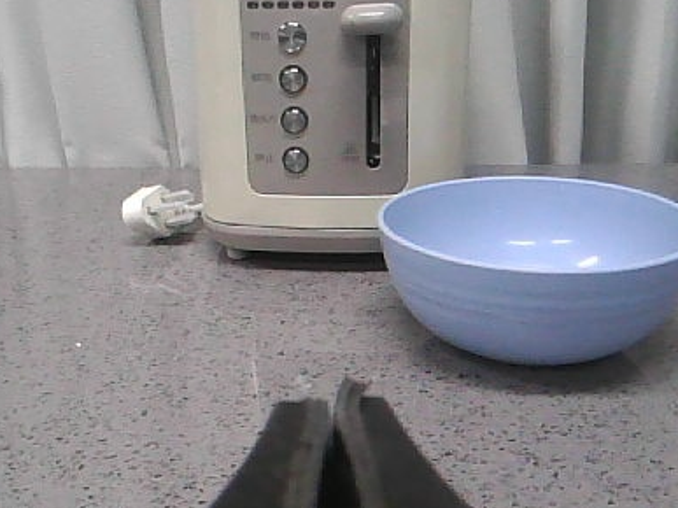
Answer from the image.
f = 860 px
Q: Give me the depth of the loose plug. Give it in centimeters.
A: 49.6 cm
Q: From this vantage point, how far off is the cream toaster at (x=328, y=76) in centimeters?
A: 42.0 cm
